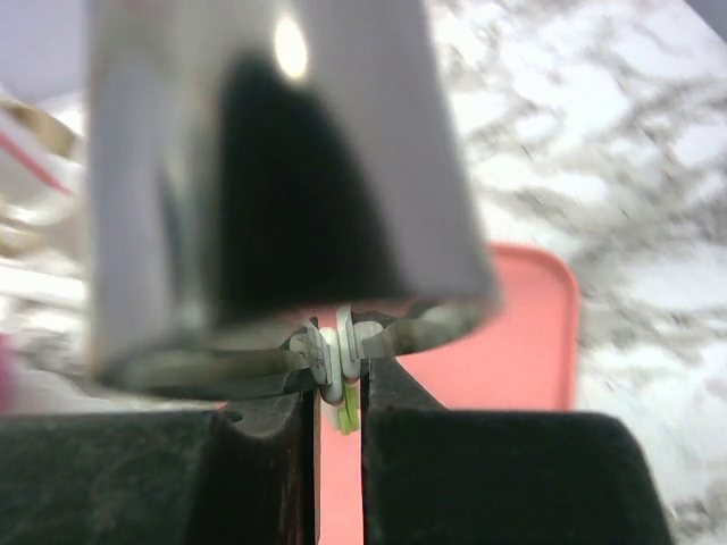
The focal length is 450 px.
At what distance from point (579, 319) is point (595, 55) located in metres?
0.263

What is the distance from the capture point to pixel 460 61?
1.407 feet

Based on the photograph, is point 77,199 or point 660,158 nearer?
point 77,199

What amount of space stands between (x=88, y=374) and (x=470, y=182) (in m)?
0.337

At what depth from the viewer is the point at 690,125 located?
35.0cm

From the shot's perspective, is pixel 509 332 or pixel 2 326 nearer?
pixel 509 332

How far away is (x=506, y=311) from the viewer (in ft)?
0.995

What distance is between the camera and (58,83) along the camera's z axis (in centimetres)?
50.3

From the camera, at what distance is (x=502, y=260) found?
32.1cm

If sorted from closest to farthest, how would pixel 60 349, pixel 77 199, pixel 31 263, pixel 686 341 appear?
pixel 77 199
pixel 686 341
pixel 60 349
pixel 31 263

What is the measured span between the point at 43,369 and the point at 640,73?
55.6cm

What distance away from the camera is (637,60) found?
0.391 m

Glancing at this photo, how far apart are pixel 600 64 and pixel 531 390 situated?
1.009 ft

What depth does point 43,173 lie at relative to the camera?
6.73 inches

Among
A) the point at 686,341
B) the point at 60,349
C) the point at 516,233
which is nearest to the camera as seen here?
the point at 686,341

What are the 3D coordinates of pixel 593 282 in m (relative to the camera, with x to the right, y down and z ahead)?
(0.156, 0.004, 0.306)

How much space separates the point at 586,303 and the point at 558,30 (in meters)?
0.288

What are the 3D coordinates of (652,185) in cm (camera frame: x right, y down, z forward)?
(21.5, -6.8, 33.1)

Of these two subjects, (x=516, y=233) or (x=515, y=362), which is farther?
(x=516, y=233)

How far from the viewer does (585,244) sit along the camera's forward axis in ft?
1.048

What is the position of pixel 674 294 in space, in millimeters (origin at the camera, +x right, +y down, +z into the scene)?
(204, 12, 292)

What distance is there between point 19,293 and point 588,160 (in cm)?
48.0

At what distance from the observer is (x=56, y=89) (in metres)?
0.507
